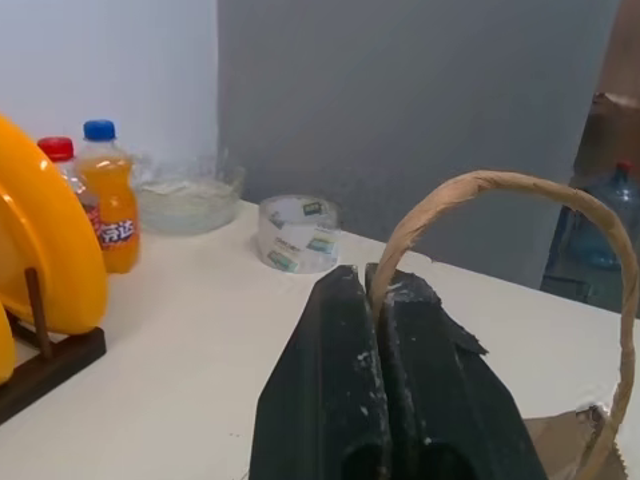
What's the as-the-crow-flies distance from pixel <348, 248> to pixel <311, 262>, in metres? 0.070
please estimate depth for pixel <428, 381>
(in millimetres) 64
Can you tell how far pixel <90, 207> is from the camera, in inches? 19.1
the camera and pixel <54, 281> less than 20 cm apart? no
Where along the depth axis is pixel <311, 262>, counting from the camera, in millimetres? 561
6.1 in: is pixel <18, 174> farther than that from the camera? yes
